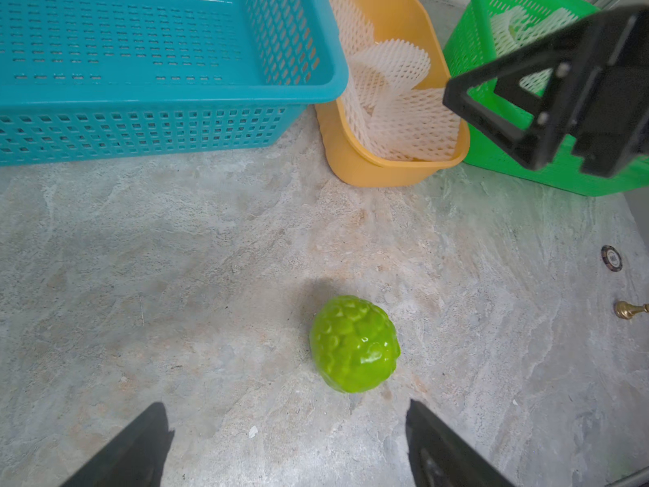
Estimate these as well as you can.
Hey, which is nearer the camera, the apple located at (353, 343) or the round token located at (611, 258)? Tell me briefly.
I'd say the apple.
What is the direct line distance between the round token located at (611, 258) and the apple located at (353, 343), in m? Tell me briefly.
Looks like 0.502m.
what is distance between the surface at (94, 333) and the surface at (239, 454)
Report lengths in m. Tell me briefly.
I'd say 0.148m.
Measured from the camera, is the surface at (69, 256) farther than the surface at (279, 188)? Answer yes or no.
No
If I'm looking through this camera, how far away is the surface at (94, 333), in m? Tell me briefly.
I'd estimate 0.190m.
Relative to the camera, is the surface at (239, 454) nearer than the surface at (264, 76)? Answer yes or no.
Yes
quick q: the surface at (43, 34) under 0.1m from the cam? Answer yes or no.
No
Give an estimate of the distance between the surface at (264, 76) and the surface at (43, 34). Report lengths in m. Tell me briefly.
Close to 0.212m.
